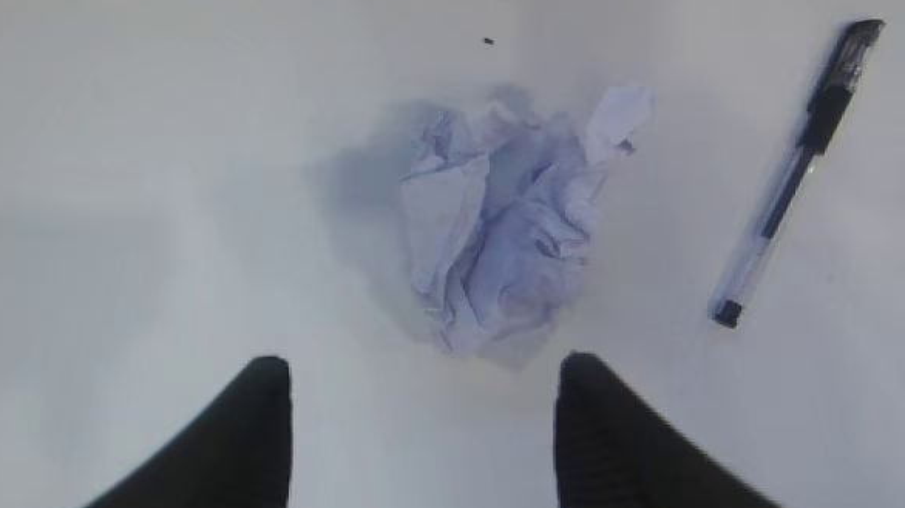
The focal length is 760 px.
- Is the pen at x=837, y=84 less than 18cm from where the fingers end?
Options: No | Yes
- No
